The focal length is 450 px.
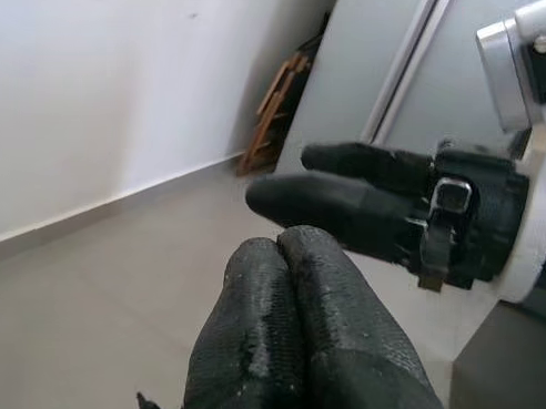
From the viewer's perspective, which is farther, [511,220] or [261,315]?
[511,220]

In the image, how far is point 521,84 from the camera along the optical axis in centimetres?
16.0

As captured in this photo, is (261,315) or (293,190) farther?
(293,190)

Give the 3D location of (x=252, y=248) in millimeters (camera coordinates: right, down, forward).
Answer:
(-4, 9, 88)

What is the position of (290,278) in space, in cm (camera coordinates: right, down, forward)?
(0.3, 1.3, 7.8)

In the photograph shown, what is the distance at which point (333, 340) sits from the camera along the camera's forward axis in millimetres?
62

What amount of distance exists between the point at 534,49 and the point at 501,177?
4.6 centimetres

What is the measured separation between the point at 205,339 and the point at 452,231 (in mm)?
132

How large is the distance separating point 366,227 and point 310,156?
0.241ft

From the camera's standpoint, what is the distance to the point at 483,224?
0.172 metres

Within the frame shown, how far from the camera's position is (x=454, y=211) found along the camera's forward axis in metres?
0.174

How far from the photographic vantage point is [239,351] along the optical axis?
0.063 meters

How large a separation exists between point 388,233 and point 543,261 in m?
0.055

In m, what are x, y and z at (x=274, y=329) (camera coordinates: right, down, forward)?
(0.000, 0.018, 0.065)

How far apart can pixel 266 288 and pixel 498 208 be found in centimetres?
13.0

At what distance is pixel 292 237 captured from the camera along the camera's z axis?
0.299ft

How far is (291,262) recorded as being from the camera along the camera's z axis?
0.082 meters

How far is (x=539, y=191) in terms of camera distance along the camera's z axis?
0.165 metres

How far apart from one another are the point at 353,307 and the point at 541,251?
0.428ft

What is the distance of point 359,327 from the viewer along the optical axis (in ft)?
0.210
